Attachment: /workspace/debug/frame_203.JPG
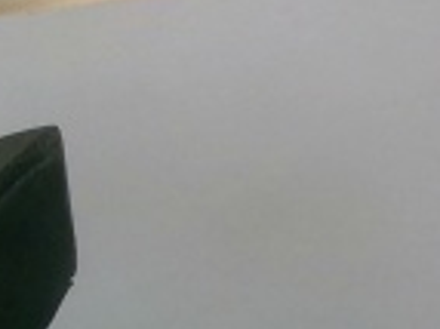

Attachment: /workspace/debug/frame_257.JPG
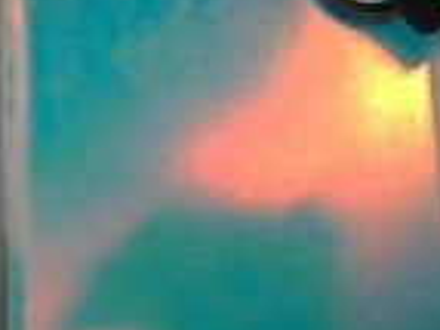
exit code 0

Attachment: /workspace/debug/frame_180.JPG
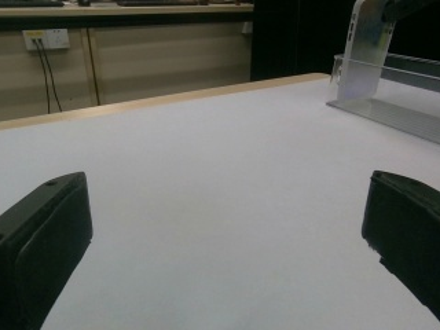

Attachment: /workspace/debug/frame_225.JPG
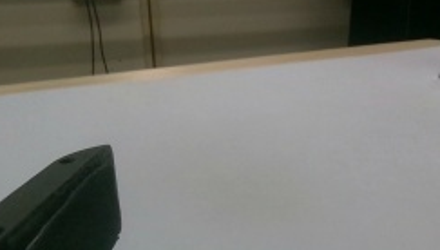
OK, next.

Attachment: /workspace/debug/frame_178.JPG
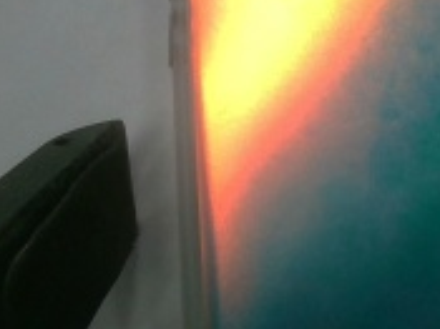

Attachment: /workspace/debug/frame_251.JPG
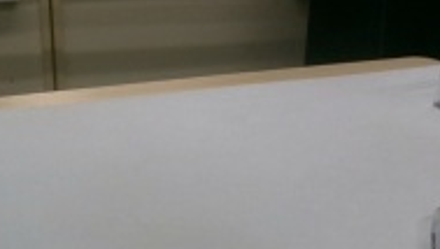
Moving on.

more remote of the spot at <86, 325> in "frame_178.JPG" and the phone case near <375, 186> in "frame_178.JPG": the phone case near <375, 186> in "frame_178.JPG"
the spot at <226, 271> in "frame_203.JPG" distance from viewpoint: 22.6 cm
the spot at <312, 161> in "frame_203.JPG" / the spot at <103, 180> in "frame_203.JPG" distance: 8.3 cm
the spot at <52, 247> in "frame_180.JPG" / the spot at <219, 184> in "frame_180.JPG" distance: 21.2 cm
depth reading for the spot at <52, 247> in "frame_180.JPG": 6.9 cm
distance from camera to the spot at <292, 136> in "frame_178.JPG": 10.3 cm
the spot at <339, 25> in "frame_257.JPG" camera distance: 9.4 cm
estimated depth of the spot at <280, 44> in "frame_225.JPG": 185.1 cm
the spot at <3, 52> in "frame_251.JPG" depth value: 142.8 cm
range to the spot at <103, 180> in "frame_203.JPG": 27.0 cm
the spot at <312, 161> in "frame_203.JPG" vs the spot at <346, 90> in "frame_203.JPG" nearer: the spot at <312, 161> in "frame_203.JPG"
